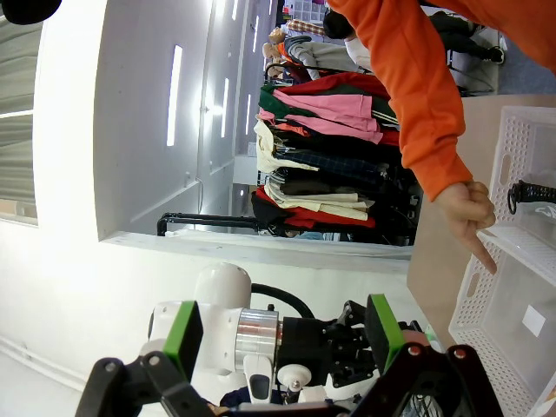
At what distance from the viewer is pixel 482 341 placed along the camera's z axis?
1.553ft

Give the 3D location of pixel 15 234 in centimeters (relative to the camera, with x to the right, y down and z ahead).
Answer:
(-217.6, 18.4, 193.2)

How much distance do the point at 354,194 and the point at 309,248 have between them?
1.871 feet

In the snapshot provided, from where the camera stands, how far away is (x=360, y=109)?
5.290 ft

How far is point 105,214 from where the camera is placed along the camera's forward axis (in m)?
2.037

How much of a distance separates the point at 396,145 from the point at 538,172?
143.2 cm

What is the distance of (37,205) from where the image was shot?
1.878 m

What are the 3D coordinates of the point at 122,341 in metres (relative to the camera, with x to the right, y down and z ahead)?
(-1.188, 0.980, 2.047)

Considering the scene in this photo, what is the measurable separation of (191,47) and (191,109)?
73.2 centimetres

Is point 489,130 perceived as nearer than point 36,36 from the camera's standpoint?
Yes

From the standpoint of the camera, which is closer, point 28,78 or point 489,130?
point 489,130

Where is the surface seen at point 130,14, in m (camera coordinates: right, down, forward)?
(-1.148, -1.529, 1.896)

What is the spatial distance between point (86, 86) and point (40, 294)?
171.7 centimetres

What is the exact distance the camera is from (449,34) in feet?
4.590

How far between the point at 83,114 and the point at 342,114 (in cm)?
164.2

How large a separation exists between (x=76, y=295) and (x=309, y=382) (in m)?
2.342

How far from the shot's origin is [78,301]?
6.611ft

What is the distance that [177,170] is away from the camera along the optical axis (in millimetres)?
3218

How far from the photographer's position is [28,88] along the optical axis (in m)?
1.924

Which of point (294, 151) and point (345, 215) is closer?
point (294, 151)

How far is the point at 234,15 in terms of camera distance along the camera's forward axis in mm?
4493

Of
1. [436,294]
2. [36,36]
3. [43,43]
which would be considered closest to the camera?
[436,294]

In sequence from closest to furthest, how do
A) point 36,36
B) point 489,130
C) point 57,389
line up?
point 489,130, point 36,36, point 57,389
